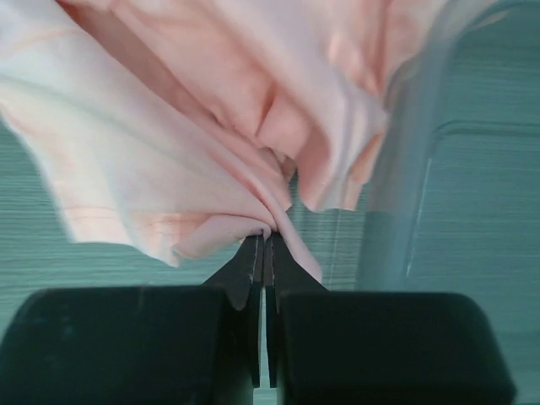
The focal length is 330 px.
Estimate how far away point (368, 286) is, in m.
0.246
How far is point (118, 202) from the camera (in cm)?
16.2
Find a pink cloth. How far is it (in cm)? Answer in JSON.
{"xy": [167, 117], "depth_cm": 14.6}
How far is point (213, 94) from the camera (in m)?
0.172
